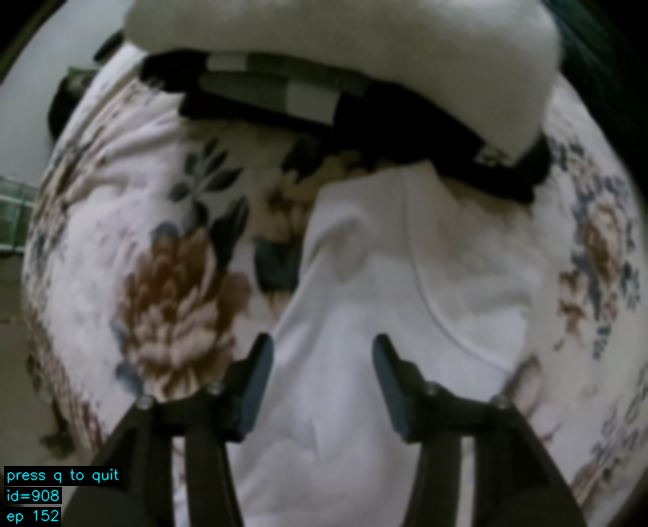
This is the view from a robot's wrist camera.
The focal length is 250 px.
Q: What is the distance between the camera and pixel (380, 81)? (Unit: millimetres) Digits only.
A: 92
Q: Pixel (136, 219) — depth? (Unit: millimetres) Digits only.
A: 168
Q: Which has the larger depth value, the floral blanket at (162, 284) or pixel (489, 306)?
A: floral blanket at (162, 284)
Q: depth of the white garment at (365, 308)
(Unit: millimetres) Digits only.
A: 155
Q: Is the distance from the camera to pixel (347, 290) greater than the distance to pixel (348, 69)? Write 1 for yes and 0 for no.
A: 1
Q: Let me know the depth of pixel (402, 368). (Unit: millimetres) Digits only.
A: 85
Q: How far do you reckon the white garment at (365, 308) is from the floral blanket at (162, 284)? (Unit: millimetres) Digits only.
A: 153
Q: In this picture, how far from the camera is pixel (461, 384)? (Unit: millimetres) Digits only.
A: 141
